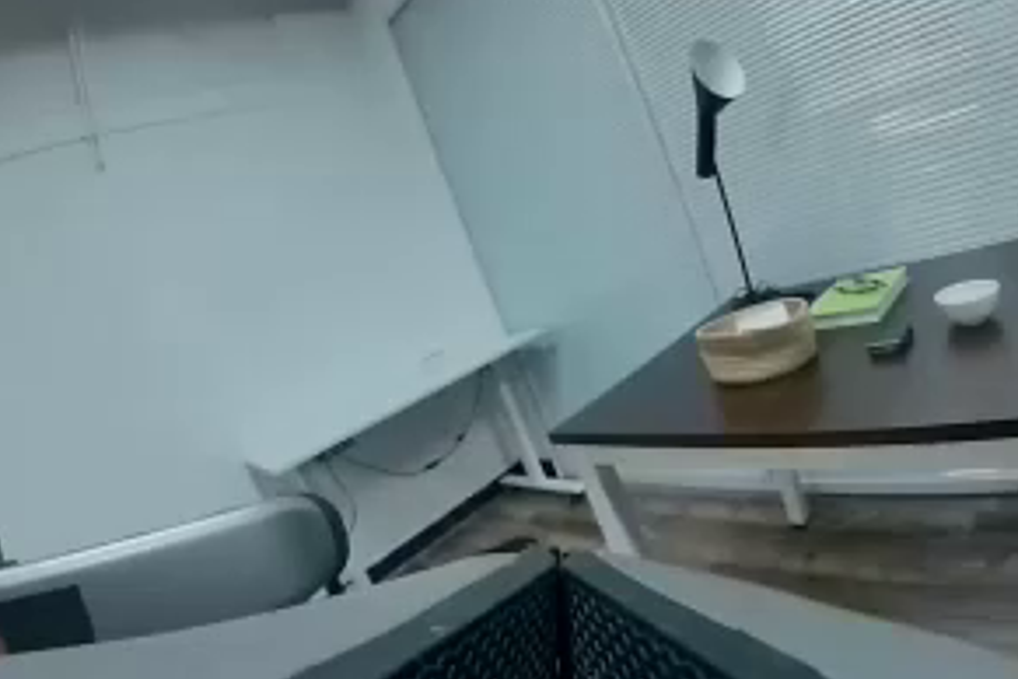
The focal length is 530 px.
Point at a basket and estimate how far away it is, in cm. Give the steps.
Position in the image: (739, 351)
Edge pixels: (701, 357), (813, 329)
Apparent size = sqrt((813 - 701)^2 + (357 - 329)^2) = 115 px
True size ≈ 18.8 cm
Distance = focal length * true size / apparent size = 530 * 18.8 / 115 = 86.6 cm
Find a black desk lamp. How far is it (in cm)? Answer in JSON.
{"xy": [715, 71], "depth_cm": 109.6}
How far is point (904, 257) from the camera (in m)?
1.208
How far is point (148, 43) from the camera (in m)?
1.745
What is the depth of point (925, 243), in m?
1.165
